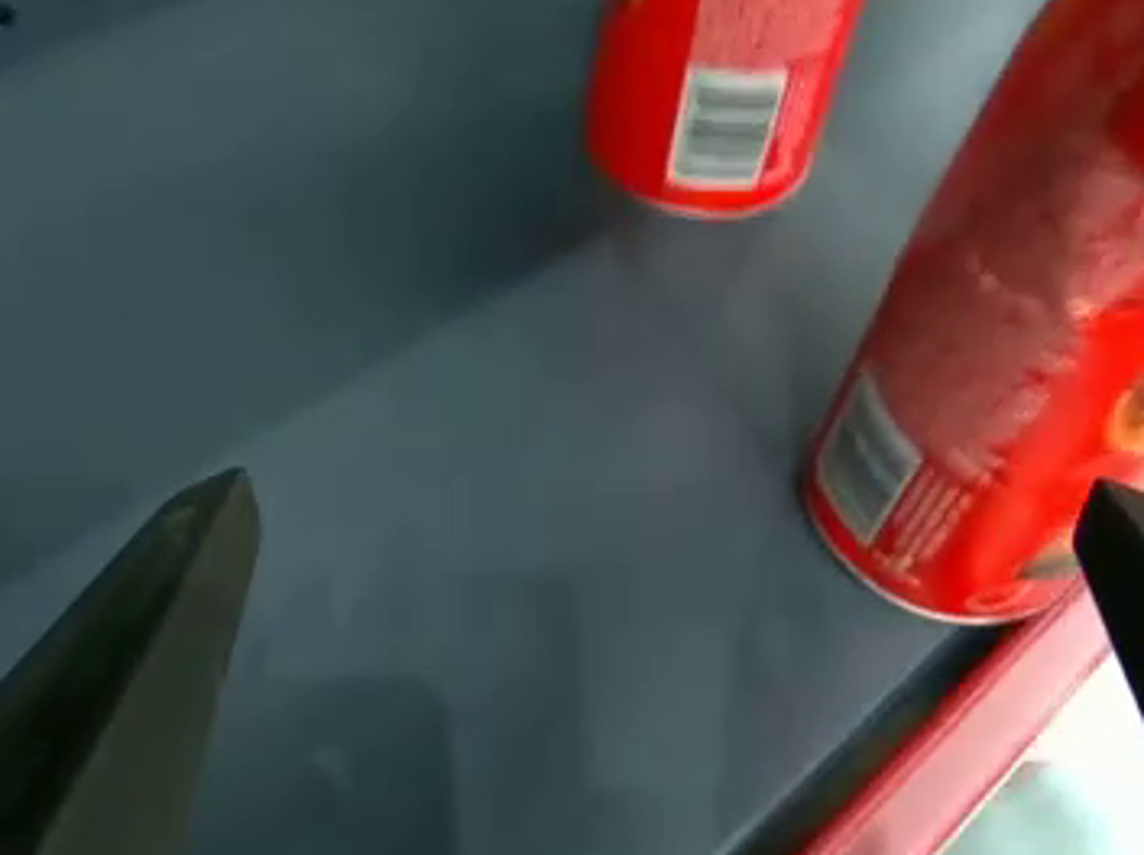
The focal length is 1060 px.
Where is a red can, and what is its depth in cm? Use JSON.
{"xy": [730, 27], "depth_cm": 24.3}
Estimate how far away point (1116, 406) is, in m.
0.171
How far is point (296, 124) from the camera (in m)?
0.303
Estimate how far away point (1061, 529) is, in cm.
20.3
